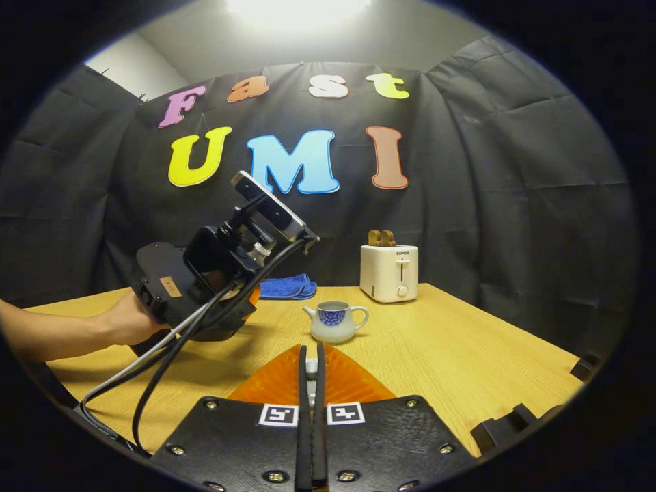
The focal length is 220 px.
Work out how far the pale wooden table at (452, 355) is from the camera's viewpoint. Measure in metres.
It's 0.240 m away.

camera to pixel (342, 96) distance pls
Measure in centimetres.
77.5 cm from the camera.

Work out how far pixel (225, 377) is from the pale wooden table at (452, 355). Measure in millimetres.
~312 mm

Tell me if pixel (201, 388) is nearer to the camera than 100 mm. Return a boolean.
False

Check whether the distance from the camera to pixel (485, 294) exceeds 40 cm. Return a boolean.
True

